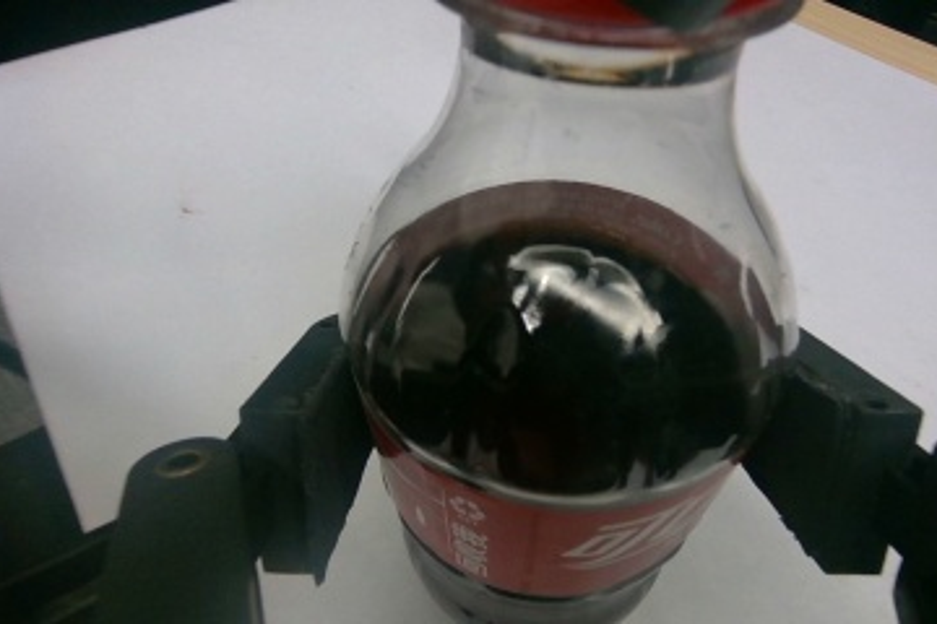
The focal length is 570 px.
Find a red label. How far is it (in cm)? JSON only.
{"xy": [532, 549], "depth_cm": 8.0}
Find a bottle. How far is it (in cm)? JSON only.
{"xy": [568, 313], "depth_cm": 6.8}
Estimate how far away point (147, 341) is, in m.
0.236
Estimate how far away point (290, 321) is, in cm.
24.2
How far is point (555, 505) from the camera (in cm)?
7.1
